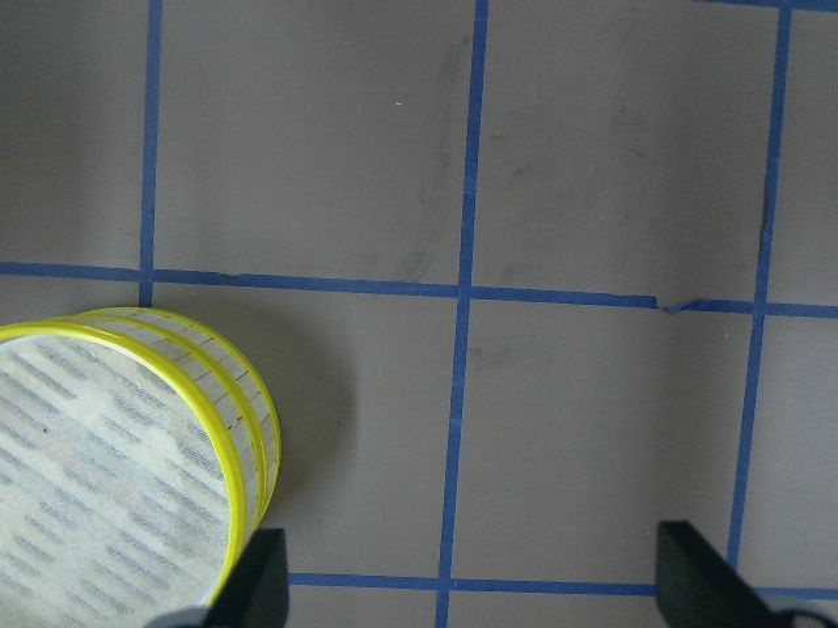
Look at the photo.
Q: The gripper needs to line up with the steamer at [249, 432]; what side-to-side move does that take in cm? Return JSON. Count right as positive.
A: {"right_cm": -12.6}
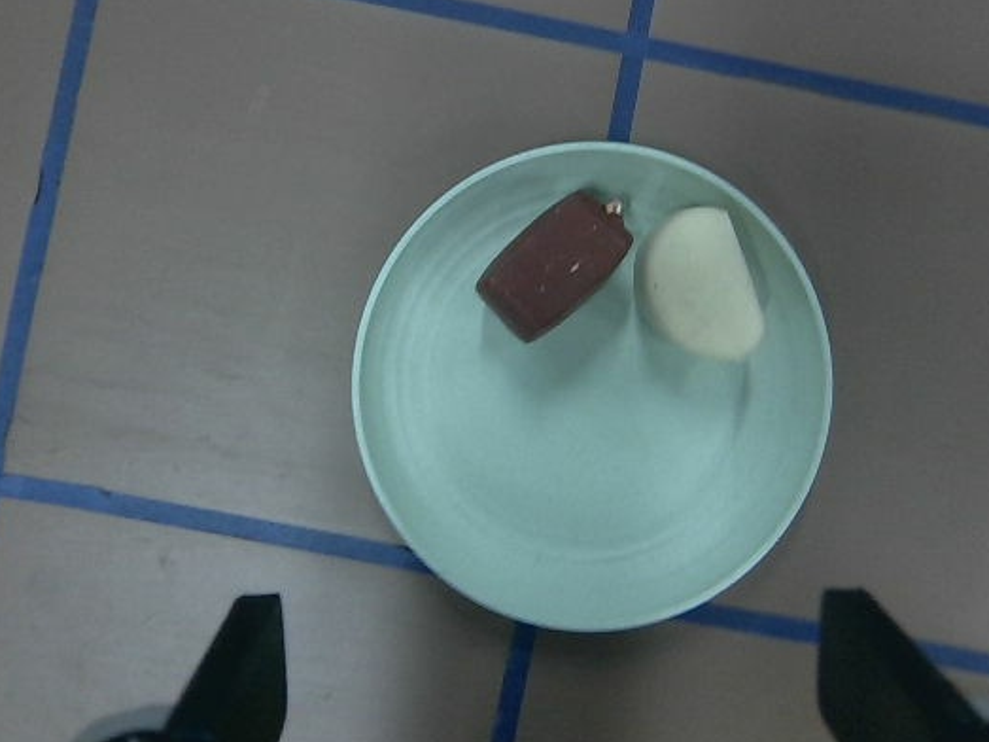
Q: The gripper needs to line up with the white bun at [706, 282]; what side-to-side move does that take in cm? Return JSON. Count right as positive.
A: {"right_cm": 7.9}
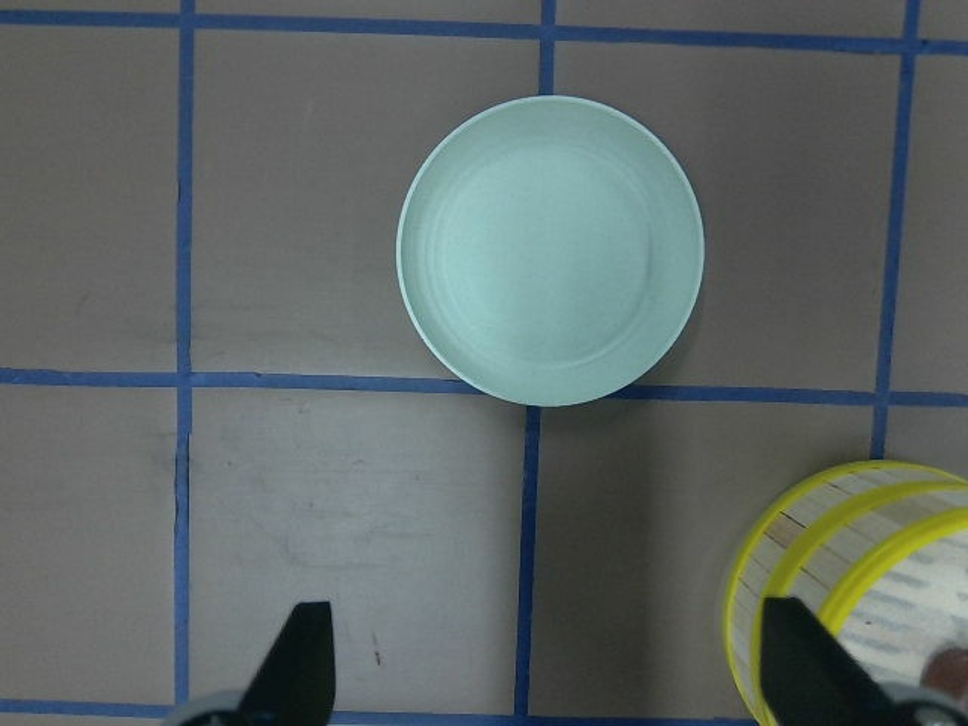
Q: The gripper needs to line up with the steamer at [846, 592]; what side-to-side move does that take in cm? Return JSON. Use signs: + is right.
A: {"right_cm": 17.8}
